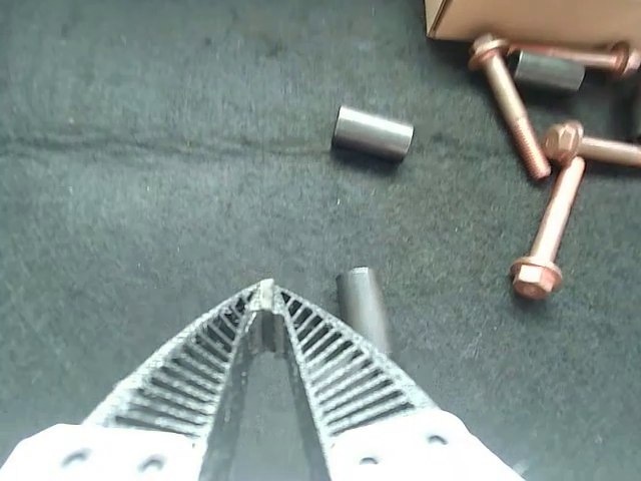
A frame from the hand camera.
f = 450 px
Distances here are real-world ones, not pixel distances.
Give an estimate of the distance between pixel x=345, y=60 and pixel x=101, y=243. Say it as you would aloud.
fourteen centimetres
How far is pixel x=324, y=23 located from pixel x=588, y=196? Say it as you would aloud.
fifteen centimetres
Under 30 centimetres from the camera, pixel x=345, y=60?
yes
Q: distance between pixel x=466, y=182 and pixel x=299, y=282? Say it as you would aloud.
nine centimetres
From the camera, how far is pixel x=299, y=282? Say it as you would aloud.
eighteen centimetres
